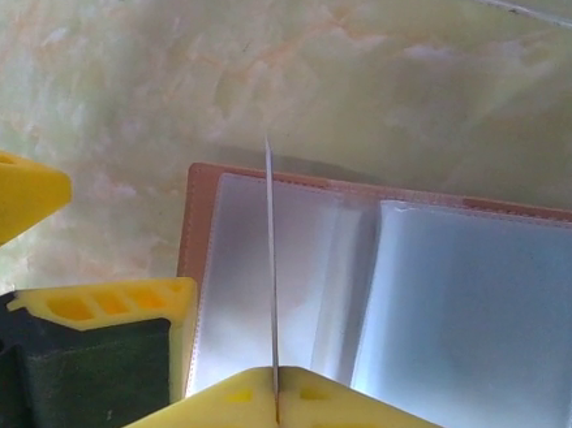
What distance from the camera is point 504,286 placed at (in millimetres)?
135

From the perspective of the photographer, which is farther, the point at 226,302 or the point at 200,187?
the point at 200,187

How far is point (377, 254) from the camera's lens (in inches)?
6.05

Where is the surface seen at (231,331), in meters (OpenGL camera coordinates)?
(-0.020, -0.042, -0.183)

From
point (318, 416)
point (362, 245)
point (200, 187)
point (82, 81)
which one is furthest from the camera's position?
point (82, 81)

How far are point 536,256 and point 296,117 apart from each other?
3.64 inches

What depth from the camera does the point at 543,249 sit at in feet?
0.431

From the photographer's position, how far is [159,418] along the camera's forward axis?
0.073 meters

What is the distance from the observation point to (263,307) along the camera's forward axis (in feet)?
0.573

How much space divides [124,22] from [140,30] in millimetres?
16

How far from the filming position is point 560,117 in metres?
0.134

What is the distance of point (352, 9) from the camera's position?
6.84 inches

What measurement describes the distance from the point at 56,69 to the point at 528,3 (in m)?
0.254

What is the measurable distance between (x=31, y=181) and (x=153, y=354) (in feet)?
0.400

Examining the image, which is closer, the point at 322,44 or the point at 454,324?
the point at 454,324

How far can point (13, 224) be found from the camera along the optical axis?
0.699 feet

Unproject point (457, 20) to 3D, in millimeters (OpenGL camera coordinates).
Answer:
(52, 58, -152)

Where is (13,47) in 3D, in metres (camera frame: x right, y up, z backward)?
(-0.182, 0.112, -0.326)

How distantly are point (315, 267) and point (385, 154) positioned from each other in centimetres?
4.3

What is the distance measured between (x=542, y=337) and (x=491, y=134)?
56 mm

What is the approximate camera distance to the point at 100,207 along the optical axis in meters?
0.253

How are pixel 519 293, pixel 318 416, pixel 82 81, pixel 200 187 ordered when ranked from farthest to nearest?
1. pixel 82 81
2. pixel 200 187
3. pixel 519 293
4. pixel 318 416

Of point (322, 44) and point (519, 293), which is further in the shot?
point (322, 44)
